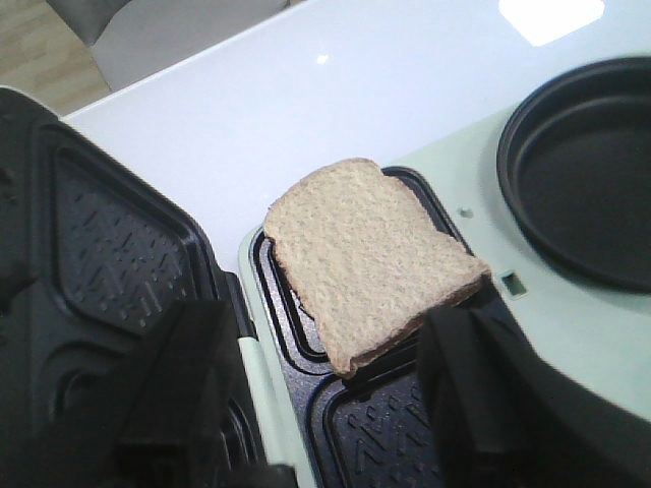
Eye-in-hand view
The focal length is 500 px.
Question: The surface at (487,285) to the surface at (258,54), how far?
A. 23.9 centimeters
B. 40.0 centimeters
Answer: B

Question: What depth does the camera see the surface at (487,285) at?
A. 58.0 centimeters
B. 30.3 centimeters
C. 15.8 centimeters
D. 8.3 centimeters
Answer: B

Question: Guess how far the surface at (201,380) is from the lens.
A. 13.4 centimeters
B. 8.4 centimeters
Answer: B

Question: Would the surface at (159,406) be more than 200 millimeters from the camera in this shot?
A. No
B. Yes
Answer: A

